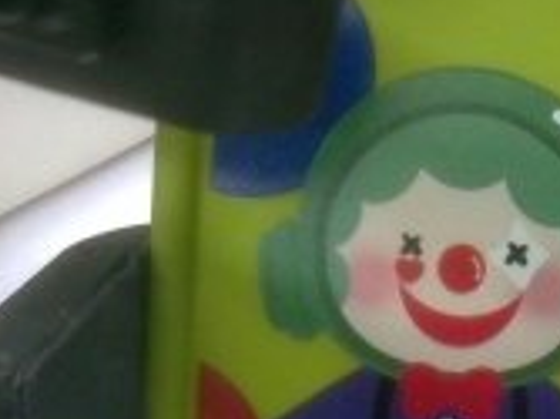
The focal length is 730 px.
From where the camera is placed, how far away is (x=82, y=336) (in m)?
0.07

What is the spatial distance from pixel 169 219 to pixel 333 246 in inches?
0.74

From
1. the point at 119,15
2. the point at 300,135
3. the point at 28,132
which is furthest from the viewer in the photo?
the point at 28,132

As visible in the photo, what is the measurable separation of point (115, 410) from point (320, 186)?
3.2cm

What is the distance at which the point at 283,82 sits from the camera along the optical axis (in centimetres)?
6.8

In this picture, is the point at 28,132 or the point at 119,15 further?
the point at 28,132

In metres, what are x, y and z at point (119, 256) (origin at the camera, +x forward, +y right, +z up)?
(0.082, -0.017, -0.005)

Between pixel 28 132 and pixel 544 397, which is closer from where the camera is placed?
pixel 544 397

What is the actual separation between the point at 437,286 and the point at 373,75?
25 millimetres

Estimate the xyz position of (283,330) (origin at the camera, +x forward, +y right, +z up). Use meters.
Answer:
(0.084, 0.001, -0.014)

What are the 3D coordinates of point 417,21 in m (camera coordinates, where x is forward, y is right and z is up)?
(0.079, 0.015, 0.021)

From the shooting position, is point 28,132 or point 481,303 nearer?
point 481,303

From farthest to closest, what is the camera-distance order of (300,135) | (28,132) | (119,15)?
1. (28,132)
2. (300,135)
3. (119,15)

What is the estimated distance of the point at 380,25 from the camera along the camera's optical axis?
8.0 centimetres

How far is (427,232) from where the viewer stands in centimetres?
8.0

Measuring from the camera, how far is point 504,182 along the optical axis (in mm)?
78

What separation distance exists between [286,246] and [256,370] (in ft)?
0.05

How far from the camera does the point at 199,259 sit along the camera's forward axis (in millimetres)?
86

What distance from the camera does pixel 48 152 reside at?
1.010ft

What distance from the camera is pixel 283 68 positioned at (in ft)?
0.22

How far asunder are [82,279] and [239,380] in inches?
0.86

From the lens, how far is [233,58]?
0.206ft
